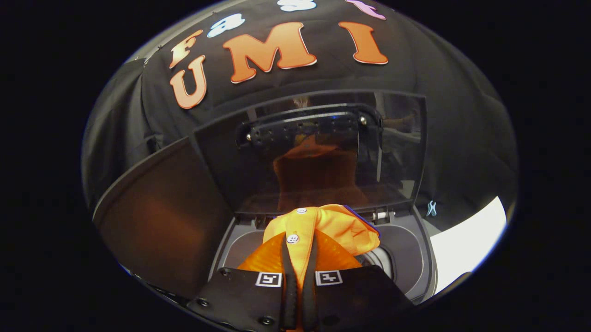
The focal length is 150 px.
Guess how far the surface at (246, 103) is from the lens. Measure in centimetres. 58.7 cm
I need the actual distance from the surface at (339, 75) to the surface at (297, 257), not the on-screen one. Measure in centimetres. 67.6 cm
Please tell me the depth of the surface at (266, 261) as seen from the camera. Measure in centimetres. 8.6 cm
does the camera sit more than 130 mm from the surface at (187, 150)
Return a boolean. True
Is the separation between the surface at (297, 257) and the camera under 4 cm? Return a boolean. False
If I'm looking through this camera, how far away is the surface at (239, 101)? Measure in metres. 0.582 m
